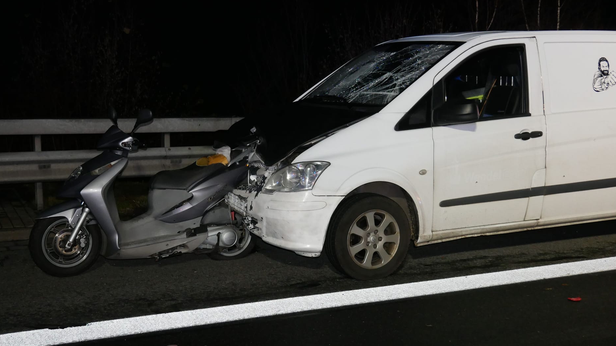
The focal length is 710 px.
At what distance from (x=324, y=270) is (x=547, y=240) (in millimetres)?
2212

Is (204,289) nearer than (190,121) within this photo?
Yes

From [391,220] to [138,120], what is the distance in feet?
6.68

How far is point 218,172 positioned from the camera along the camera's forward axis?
5.52 metres

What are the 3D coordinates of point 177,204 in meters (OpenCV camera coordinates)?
(-1.00, 0.24, 5.46)

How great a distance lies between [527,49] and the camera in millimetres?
5658

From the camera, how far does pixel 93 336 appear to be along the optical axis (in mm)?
4221

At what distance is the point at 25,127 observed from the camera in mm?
7346

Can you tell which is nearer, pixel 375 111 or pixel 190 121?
pixel 375 111

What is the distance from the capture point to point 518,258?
5884 mm

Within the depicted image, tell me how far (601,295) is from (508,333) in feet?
3.53

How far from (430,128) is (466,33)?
3.97ft

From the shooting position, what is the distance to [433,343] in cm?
412

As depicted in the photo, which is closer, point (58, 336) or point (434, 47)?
point (58, 336)

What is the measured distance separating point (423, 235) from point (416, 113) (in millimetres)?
938

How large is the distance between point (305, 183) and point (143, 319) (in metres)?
1.43

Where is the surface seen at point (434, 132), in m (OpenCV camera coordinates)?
(0.94, -0.30, 5.26)

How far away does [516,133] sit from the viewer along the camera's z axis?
548 cm

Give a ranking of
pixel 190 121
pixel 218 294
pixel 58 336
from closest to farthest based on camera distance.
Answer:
pixel 58 336, pixel 218 294, pixel 190 121

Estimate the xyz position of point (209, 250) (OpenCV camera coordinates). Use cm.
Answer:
(-77, 61, 560)

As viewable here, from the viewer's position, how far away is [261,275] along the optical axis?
5.44 m

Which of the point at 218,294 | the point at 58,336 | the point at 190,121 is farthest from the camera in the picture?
the point at 190,121

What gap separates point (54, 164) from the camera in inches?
292
